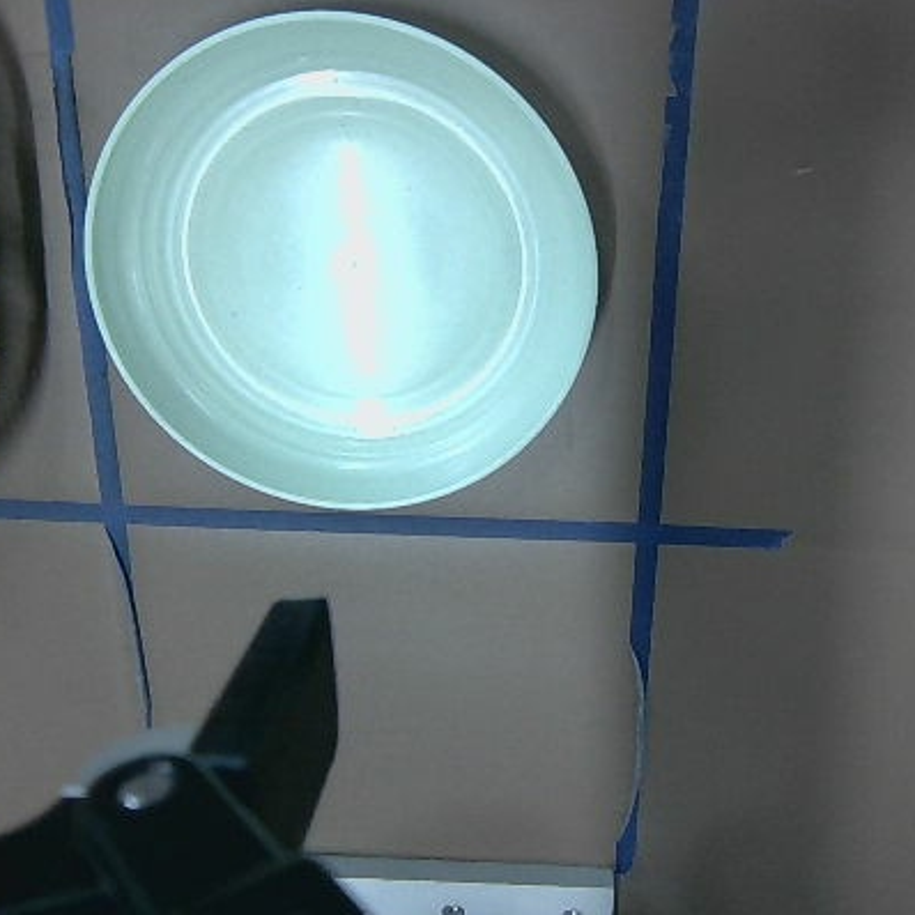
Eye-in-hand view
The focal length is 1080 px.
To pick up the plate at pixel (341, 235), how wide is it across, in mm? 196
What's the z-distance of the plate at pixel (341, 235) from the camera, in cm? 42.8
